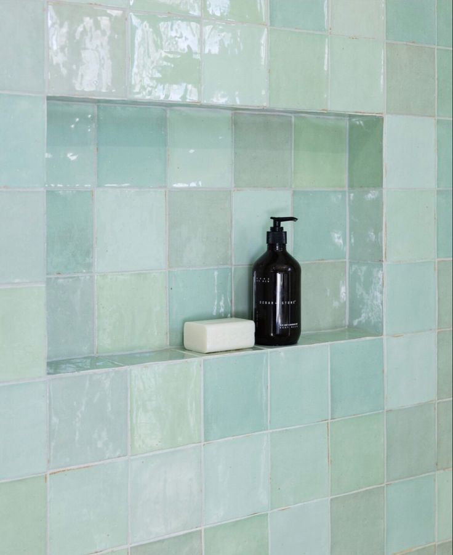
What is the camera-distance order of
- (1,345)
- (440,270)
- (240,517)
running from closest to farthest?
(1,345), (240,517), (440,270)

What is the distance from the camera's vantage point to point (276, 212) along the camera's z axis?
4.52 feet

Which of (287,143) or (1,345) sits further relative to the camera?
(287,143)

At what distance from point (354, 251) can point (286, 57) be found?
0.38m

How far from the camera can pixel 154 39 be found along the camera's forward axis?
1.12 m

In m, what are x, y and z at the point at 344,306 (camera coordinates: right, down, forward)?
(0.22, 0.05, 1.47)

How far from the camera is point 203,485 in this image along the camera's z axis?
120 cm

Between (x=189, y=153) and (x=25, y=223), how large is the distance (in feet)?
1.13

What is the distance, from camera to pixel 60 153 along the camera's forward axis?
1.17 meters

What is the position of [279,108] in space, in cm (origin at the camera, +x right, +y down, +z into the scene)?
(8, -26, 125)

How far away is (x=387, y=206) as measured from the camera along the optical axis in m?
1.39

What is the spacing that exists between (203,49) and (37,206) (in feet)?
1.12

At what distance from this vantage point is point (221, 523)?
122 cm

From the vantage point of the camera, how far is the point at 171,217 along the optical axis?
1.27 meters

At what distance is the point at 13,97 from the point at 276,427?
2.08 feet

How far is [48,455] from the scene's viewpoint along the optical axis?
1059 mm

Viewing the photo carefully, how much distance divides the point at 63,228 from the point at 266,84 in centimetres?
37

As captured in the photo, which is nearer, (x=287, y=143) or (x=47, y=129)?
(x=47, y=129)

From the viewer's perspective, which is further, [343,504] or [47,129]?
[343,504]

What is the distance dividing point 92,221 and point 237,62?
1.05ft

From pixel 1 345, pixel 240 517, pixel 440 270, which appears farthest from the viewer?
pixel 440 270

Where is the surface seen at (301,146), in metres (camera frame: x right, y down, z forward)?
(0.13, -0.23, 1.40)

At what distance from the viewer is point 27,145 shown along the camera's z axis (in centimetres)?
102
